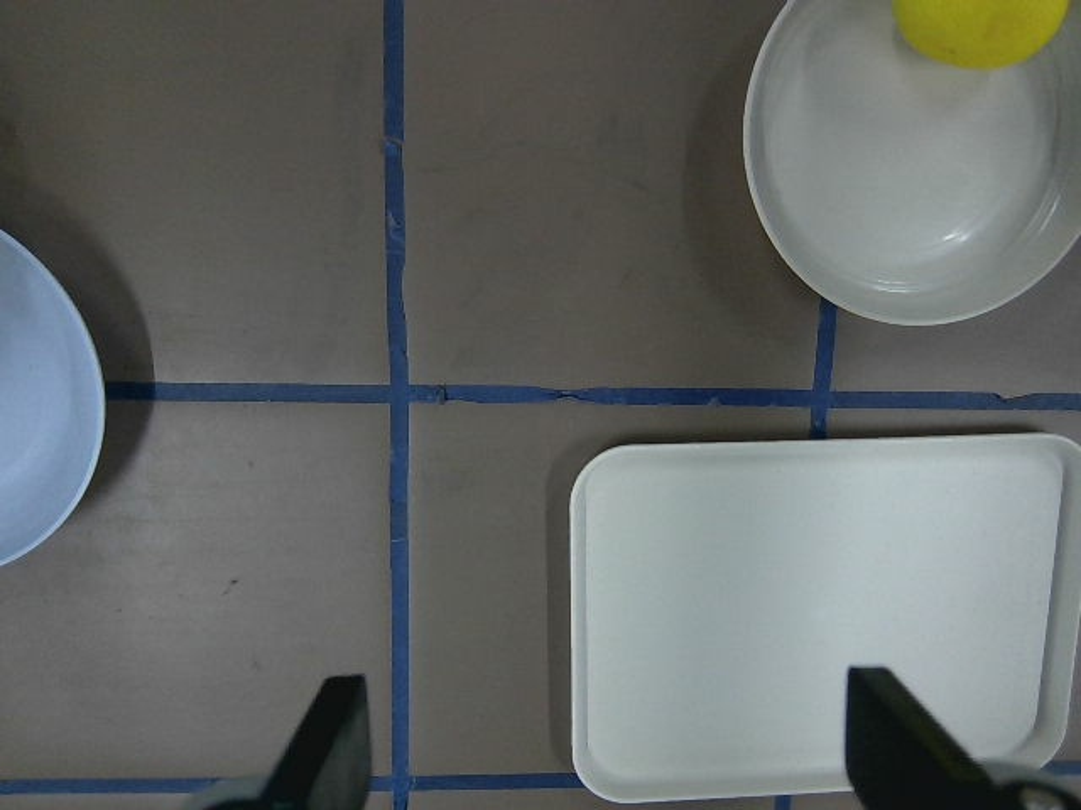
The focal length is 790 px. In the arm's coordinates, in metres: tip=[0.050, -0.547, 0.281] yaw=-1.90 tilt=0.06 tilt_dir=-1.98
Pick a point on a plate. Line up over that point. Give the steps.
Plate: pixel (914, 181)
Spot straight below the gripper: (537, 449)
Error right in the image ≈ 0.207 m
Error up in the image ≈ 0.144 m
Image right, in the arm's axes = (cos(yaw), sin(yaw)) = (cos(-1.90), sin(-1.90)) = (-0.323, -0.946)
Image up, in the arm's axes = (-sin(yaw), cos(yaw)) = (0.946, -0.323)
Move = error right × image right + error up × image up = 0.207 × (-0.323, -0.946) + 0.144 × (0.946, -0.323) = (0.069, -0.242) m
Goal = tip + move = (0.050, -0.547) + (0.069, -0.242) = (0.119, -0.789) m
Length of the move = √(0.069² + (-0.242)²) = 0.252 m
Lined up before the move (within 0.02 m)? 0.252 ≥ 0.02, so no
